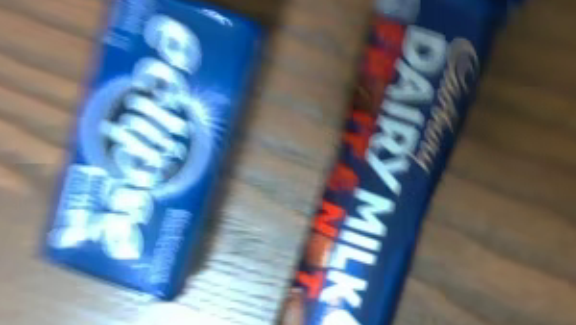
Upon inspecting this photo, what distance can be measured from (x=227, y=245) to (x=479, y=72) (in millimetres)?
86

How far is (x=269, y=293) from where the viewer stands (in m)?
0.184

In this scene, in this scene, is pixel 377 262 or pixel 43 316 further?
pixel 43 316

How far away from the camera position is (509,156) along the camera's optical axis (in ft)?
0.561

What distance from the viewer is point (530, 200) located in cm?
17.1

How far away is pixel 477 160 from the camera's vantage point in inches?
6.78

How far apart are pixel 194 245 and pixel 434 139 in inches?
2.69

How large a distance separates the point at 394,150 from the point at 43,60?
0.105 m

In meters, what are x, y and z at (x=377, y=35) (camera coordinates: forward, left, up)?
(0.158, -0.023, 0.032)

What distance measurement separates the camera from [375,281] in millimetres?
161

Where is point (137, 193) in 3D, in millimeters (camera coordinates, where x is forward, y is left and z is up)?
(161, 38, -8)

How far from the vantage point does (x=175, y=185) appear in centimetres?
16.0

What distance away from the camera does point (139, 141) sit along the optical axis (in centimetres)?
16.0

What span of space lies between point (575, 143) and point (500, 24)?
4.1 cm

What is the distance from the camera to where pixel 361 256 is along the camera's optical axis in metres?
0.159

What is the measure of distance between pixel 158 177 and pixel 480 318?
0.325ft

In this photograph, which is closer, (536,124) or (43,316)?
(536,124)

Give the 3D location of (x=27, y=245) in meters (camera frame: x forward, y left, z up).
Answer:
(0.191, 0.078, -0.025)

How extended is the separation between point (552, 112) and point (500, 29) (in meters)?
0.027

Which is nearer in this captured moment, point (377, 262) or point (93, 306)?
point (377, 262)

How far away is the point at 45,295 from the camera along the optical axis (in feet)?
0.632
